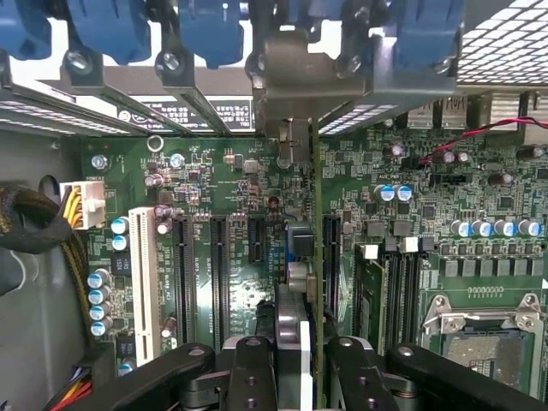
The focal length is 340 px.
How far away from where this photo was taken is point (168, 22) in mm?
69

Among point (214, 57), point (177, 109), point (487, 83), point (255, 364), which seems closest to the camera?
point (214, 57)

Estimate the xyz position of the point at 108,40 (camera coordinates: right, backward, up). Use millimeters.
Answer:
(-32, -64, 32)

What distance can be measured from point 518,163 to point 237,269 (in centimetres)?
17.2

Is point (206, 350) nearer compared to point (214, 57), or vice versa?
point (214, 57)

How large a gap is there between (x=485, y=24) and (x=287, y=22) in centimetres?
5.7

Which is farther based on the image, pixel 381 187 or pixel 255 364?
pixel 381 187

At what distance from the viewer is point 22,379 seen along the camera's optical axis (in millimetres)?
147

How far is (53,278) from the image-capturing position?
169mm

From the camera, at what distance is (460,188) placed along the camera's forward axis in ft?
0.629

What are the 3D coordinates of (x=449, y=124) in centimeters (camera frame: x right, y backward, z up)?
(9.1, -17.2, 4.4)

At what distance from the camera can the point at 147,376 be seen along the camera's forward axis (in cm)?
8.5

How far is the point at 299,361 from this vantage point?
0.349 feet

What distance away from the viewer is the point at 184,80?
0.077 m

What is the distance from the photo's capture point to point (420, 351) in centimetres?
9.8

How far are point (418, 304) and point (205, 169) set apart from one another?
147 mm

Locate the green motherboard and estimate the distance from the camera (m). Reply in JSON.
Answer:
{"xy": [223, 197], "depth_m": 0.187}

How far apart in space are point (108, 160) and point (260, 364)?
0.467 ft

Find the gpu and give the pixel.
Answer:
[299,248]
